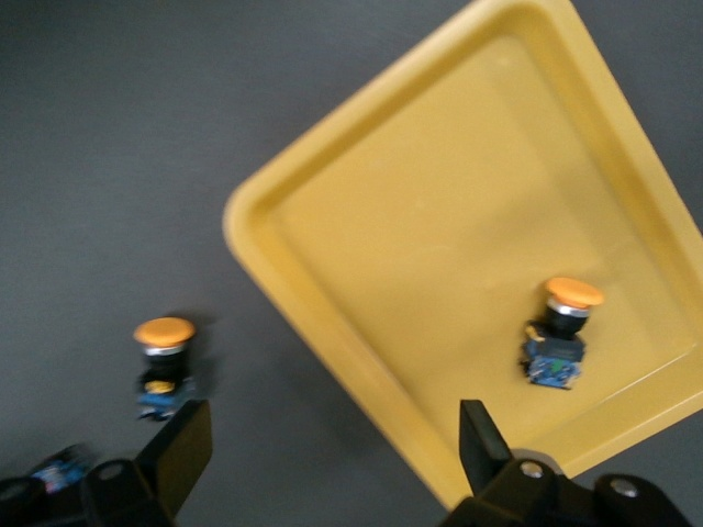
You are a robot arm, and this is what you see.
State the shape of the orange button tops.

They are round and look like mushroom caps.

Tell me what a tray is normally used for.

It is used for holding or carrying items.

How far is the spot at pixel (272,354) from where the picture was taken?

35.5 centimeters

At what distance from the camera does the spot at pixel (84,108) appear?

30.9 centimeters

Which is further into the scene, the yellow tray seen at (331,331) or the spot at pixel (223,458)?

the spot at pixel (223,458)

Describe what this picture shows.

Black gripper fingers are at the bottom edge of a view of a dark grey surface, with a yellow tray holding one orange-topped push-button switch and a similar switch lying outside the tray.

